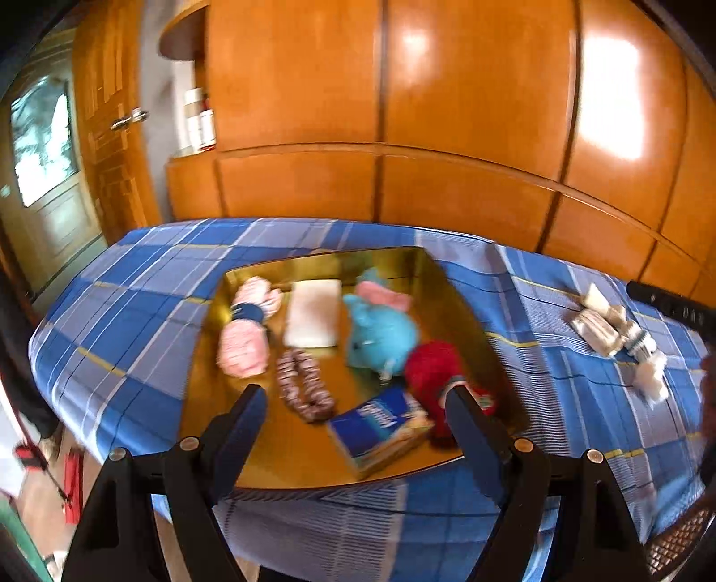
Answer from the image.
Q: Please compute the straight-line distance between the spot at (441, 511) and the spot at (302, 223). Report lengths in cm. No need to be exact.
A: 54 centimeters
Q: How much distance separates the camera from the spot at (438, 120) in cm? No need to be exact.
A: 40 centimeters
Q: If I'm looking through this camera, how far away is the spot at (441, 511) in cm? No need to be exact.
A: 17 centimeters
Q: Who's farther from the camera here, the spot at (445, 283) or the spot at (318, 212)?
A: The spot at (318, 212)
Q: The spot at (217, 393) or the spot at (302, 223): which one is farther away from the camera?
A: The spot at (302, 223)
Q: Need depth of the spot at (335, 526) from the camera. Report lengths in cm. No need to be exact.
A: 16 centimeters
